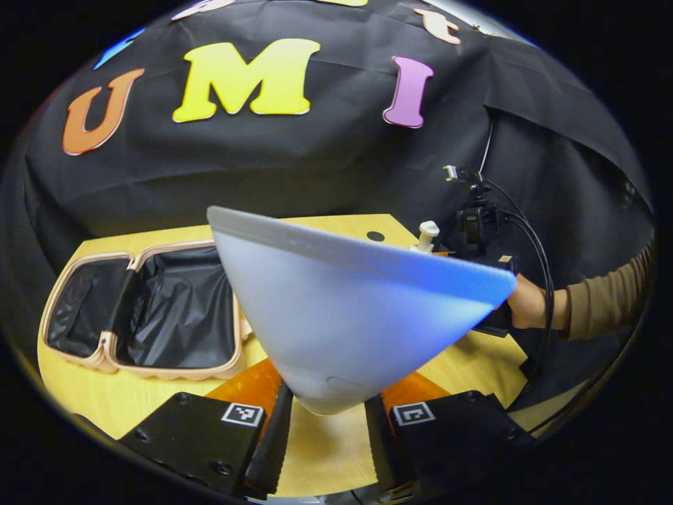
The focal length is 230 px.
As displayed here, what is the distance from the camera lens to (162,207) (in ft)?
1.531

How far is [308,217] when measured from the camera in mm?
661

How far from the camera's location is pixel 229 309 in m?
0.343

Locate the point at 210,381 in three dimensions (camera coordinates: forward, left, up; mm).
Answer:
(244, 192, -223)

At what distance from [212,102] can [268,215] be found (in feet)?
1.330

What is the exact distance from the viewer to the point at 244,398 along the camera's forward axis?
0.242ft

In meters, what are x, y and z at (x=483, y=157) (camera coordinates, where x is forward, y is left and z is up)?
(0.703, -0.618, 0.455)

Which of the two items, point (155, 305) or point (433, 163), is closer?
point (155, 305)

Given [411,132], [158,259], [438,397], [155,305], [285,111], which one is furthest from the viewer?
[411,132]

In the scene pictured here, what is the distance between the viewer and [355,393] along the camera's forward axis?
76 millimetres

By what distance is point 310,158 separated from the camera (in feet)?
1.786

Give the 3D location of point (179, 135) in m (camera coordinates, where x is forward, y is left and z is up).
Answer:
(0.373, 0.387, 0.332)

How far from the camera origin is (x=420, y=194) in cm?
73.9

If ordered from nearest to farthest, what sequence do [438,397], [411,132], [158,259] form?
[438,397] < [158,259] < [411,132]

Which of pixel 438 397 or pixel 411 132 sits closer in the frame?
pixel 438 397

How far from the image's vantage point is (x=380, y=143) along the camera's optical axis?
0.572 metres

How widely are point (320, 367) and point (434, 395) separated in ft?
0.196

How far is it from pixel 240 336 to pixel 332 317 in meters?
0.309

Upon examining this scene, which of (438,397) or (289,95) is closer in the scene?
(438,397)

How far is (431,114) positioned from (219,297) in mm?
821

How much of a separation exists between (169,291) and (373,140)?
0.665m

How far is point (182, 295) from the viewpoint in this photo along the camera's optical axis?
34.3cm

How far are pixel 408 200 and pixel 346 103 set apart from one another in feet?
1.409
